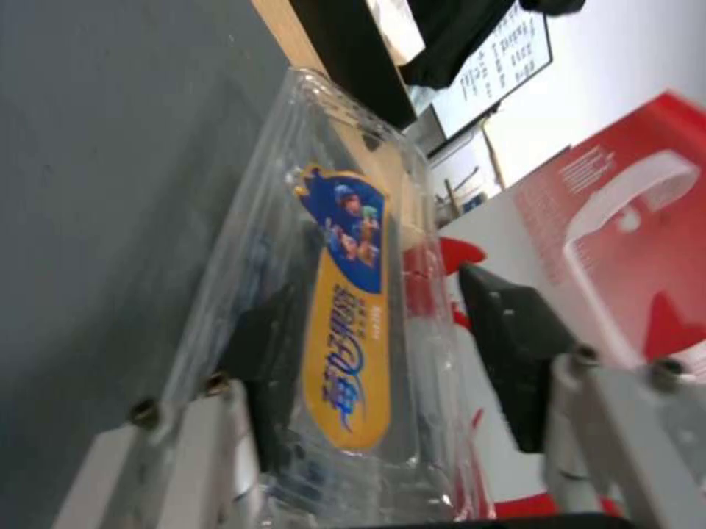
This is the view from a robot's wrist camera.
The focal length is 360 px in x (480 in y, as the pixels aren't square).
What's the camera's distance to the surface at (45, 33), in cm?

about 13 centimeters

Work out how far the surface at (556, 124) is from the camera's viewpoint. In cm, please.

about 295 centimeters

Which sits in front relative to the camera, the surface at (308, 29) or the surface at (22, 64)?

the surface at (22, 64)

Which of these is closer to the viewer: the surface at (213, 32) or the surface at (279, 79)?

the surface at (213, 32)

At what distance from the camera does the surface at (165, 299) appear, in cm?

about 13 centimeters

